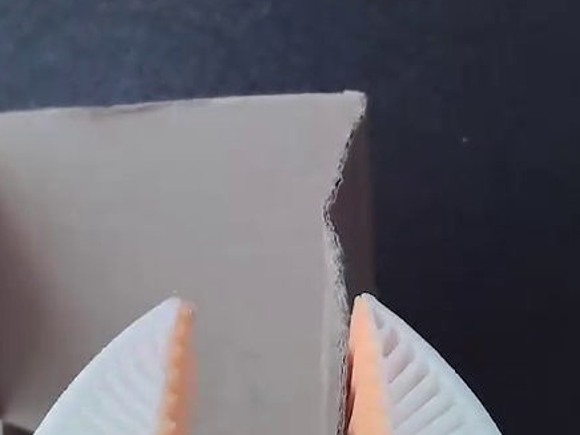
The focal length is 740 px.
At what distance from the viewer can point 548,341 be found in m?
0.267

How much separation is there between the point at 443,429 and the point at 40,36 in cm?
38.5

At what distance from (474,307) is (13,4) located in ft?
1.142

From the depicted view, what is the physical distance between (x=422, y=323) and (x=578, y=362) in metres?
0.068

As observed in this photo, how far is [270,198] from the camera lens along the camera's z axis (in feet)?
0.631

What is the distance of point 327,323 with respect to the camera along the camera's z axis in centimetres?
19.1

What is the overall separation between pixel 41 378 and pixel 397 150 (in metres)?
0.171

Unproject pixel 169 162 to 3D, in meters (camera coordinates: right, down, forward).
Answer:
(-0.034, -0.015, 0.204)

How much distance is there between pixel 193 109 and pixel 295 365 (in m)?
0.075

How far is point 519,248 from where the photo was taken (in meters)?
0.278

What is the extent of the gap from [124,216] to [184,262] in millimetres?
24

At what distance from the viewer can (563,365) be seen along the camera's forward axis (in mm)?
262

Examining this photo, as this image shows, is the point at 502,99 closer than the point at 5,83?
Yes

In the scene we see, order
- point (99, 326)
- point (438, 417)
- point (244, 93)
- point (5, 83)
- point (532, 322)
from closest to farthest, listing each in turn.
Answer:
point (438, 417) → point (99, 326) → point (532, 322) → point (244, 93) → point (5, 83)

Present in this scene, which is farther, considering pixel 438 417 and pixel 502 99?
pixel 502 99

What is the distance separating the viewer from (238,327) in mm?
204

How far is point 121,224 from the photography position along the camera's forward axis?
8.53 inches

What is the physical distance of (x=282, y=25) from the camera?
1.117ft

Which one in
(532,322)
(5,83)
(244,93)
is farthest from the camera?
(5,83)

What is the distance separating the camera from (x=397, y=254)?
301 millimetres

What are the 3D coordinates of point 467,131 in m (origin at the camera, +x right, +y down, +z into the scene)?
(0.073, -0.035, 0.294)

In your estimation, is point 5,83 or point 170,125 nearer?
point 170,125

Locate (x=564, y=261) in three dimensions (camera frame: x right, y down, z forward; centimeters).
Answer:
(10.8, 1.8, 26.8)
